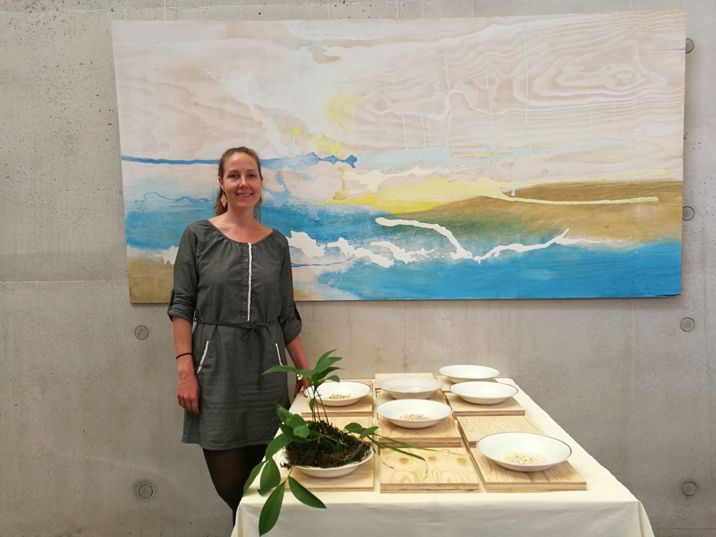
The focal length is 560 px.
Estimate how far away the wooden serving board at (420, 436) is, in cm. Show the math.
Edges: (377, 433), (459, 430)
Real size ≈ 23.8 cm
Size in the image = √((459 − 377)² + (433 − 430)²) = 82 px
Depth = focal length × real size ÷ size in the image = 560 × 23.8 ÷ 82 = 162.5 cm
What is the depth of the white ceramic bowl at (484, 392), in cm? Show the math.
Edges: (450, 390), (517, 390)
Real size ≈ 22.3 cm
Size in the image = 517 − 450 = 67 px
Depth = focal length × real size ÷ size in the image = 560 × 22.3 ÷ 67 = 186.4 cm
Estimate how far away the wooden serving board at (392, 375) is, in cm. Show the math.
Edges: (374, 377), (432, 373)
Real size ≈ 22.8 cm
Size in the image = √((432 − 374)² + (377 − 373)²) = 58 px
Depth = focal length × real size ÷ size in the image = 560 × 22.8 ÷ 58 = 220.1 cm
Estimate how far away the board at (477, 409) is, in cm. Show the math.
Edges: (448, 403), (524, 410)
Real size ≈ 25.6 cm
Size in the image = √((524 − 448)² + (410 − 403)²) = 76 px
Depth = focal length × real size ÷ size in the image = 560 × 25.6 ÷ 76 = 188.6 cm
